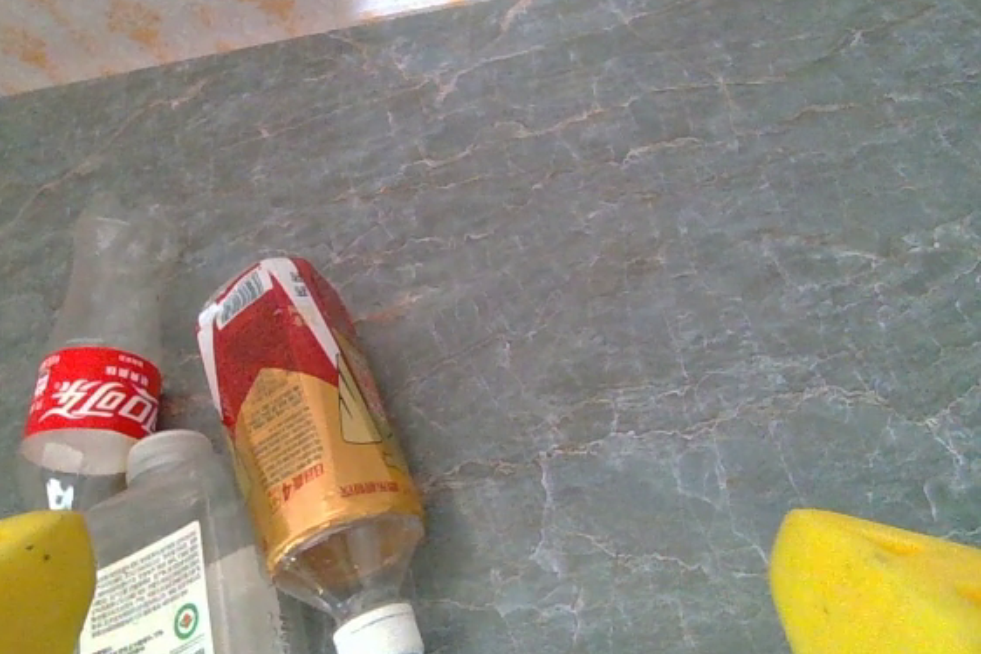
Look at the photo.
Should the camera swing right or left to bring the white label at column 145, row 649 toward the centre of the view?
left
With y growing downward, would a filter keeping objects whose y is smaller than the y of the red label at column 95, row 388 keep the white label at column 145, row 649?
no
